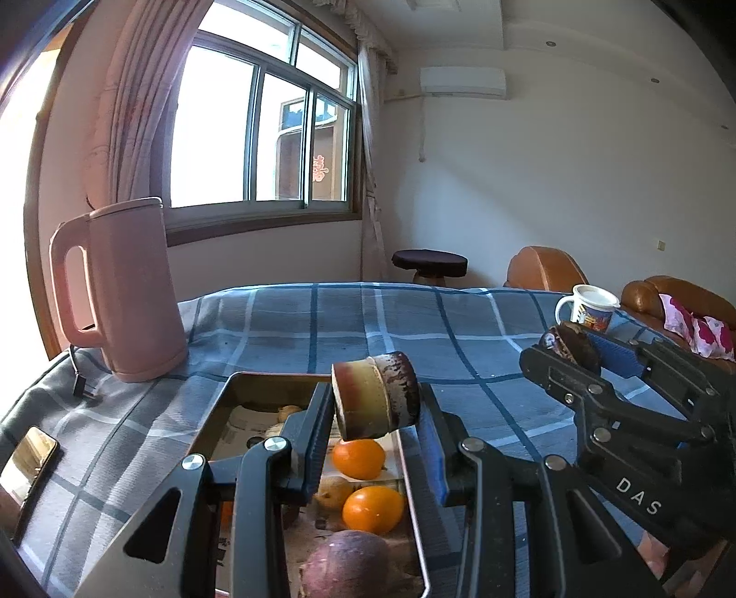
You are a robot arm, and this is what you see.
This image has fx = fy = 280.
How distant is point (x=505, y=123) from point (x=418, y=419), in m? ~2.78 m
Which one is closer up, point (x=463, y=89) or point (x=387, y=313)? Point (x=387, y=313)
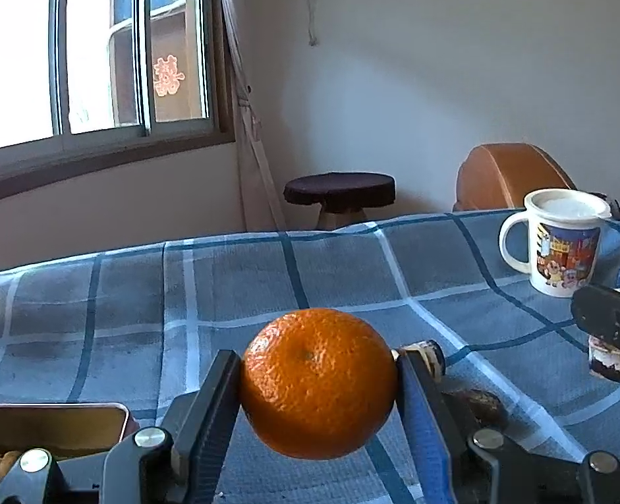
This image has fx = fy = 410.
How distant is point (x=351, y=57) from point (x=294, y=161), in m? ~0.79 m
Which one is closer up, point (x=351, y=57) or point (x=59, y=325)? Point (x=59, y=325)
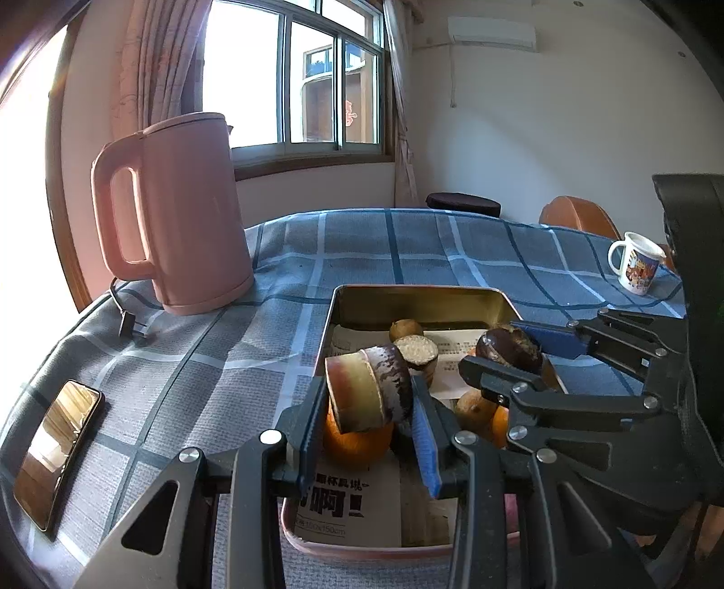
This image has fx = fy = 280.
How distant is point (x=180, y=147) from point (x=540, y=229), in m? ~0.56 m
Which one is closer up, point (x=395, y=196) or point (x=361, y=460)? Point (x=361, y=460)
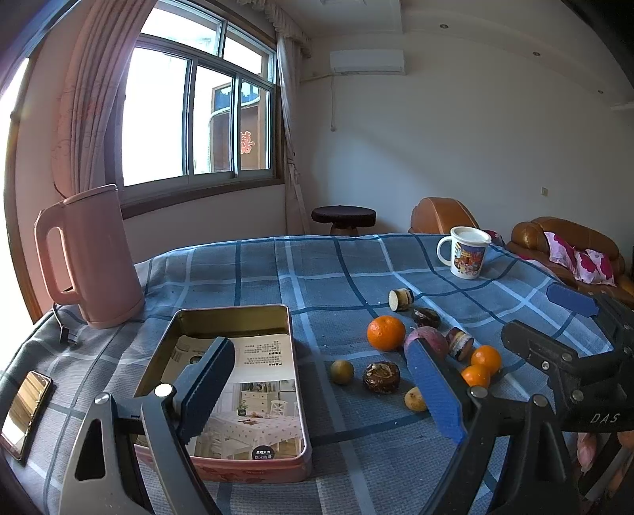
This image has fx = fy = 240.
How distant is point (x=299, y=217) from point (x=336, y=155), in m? ~0.81 m
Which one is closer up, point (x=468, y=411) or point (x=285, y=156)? Point (x=468, y=411)
